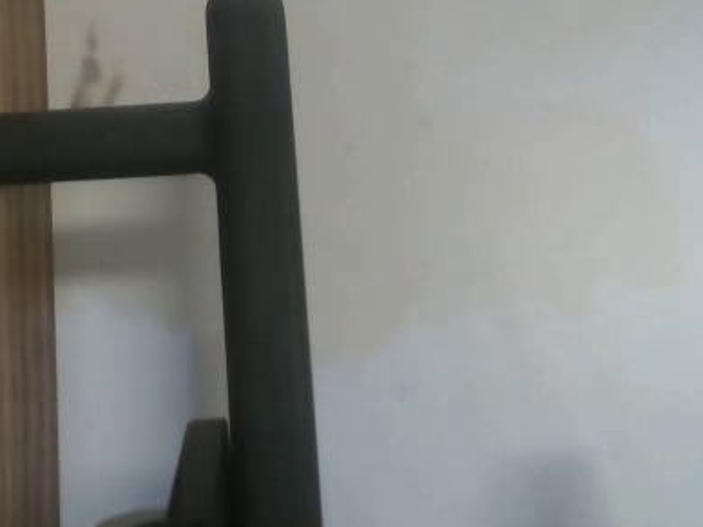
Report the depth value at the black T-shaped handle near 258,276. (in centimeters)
about 17.9 cm

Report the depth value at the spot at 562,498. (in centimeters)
about 25.5 cm

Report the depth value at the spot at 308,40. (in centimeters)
about 27.2 cm

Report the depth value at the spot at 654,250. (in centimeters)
about 26.6 cm

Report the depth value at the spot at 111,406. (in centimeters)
about 25.4 cm

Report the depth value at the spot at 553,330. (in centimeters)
about 26.1 cm

